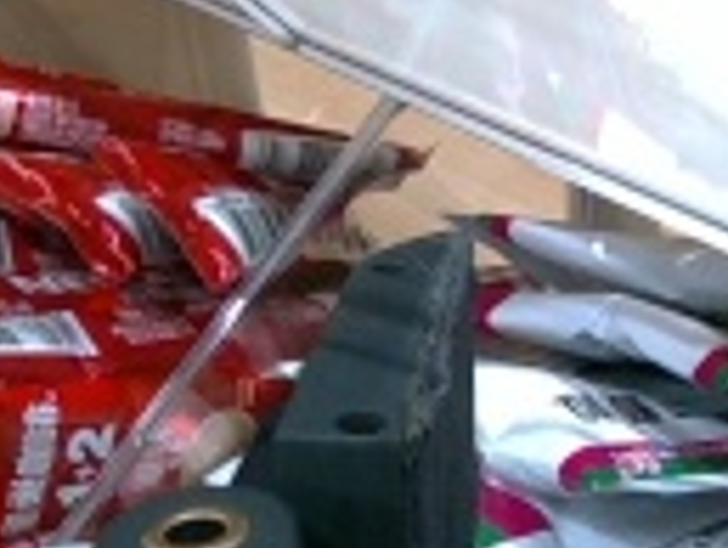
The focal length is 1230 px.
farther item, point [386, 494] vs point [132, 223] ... point [132, 223]
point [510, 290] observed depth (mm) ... 195
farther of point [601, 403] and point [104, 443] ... point [104, 443]
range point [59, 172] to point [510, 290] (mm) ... 76
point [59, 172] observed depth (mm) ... 210
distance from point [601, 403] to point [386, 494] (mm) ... 90
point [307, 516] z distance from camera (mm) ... 73
